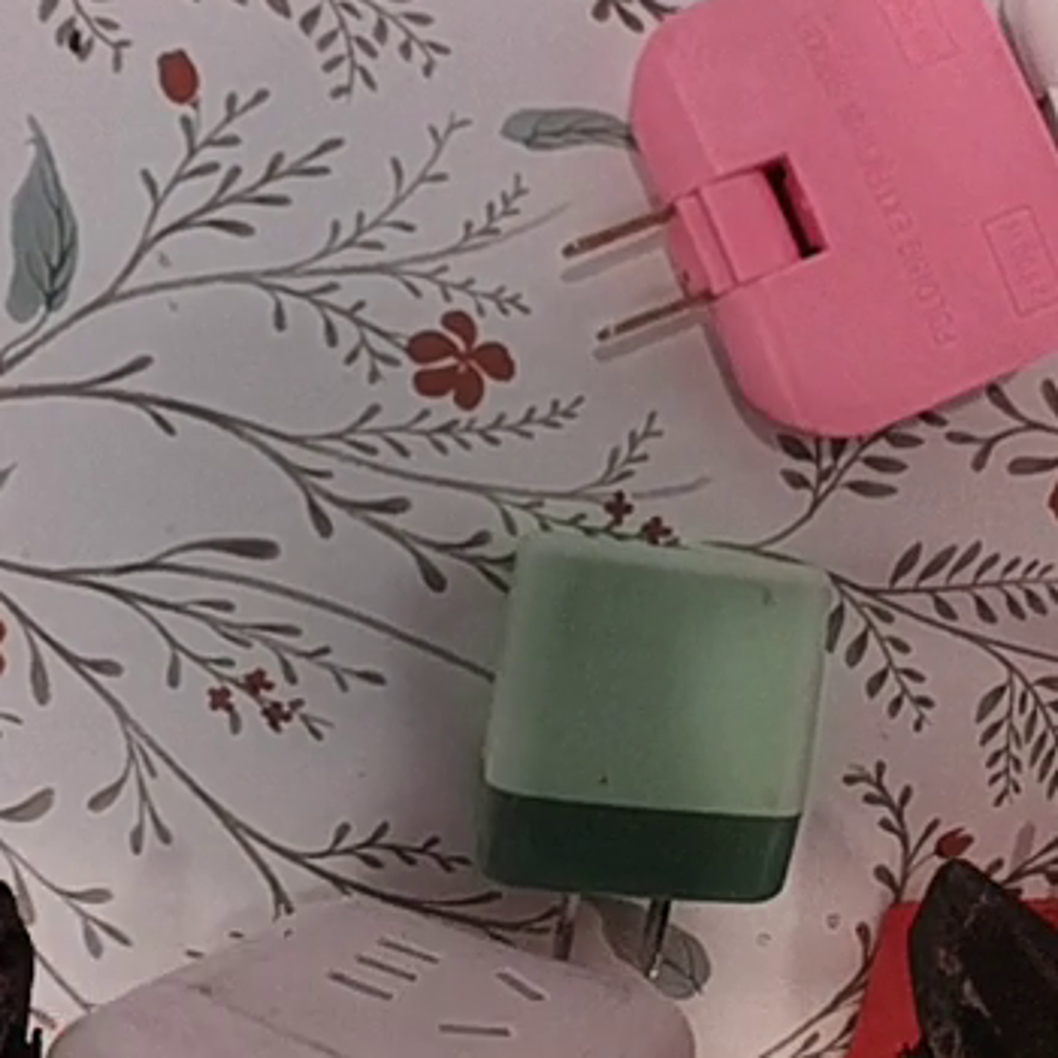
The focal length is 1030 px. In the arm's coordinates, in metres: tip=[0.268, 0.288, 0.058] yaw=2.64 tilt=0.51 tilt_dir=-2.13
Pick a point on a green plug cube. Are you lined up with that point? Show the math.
Green plug cube: pixel (651, 708)
Spot straight below the gripper: (461, 854)
Gap right in the image ≈ 0.023 m
Gap up in the image ≈ 0.018 m
Image right, in the arm's axes = (cos(yaw), sin(yaw)) = (cos(2.64), sin(2.64)) = (-0.877, 0.481)
Image up, in the arm's axes = (-sin(yaw), cos(yaw)) = (-0.481, -0.877)
Move = gap right × image right + gap up × image up = 0.023 × (-0.877, 0.481) + 0.018 × (-0.481, -0.877) = (-0.029, -0.005) m
New position = tip + move = (0.268, 0.288) + (-0.029, -0.005) = (0.239, 0.283) m
Distance to move = √((-0.029)² + (-0.005)²) = 0.029 m
Lined up (within 0.02 m)? 0.029 ≥ 0.02, so no
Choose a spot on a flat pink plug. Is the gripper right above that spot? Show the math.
Flat pink plug: pixel (863, 194)
Spot straight below the gripper: (461, 854)
Gap right in the image ≈ 0.057 m
Gap up in the image ≈ 0.084 m
Image right, in the arm's axes = (cos(yaw), sin(yaw)) = (cos(2.64), sin(2.64)) = (-0.877, 0.481)
Image up, in the arm's axes = (-sin(yaw), cos(yaw)) = (-0.481, -0.877)
Move = gap right × image right + gap up × image up = 0.057 × (-0.877, 0.481) + 0.084 × (-0.481, -0.877) = (-0.090, -0.046) m
New position = tip + move = (0.268, 0.288) + (-0.090, -0.046) = (0.178, 0.242) m
Distance to move = √((-0.090)² + (-0.046)²) = 0.101 m
Lined up (within 0.02 m)? 0.101 ≥ 0.02, so no
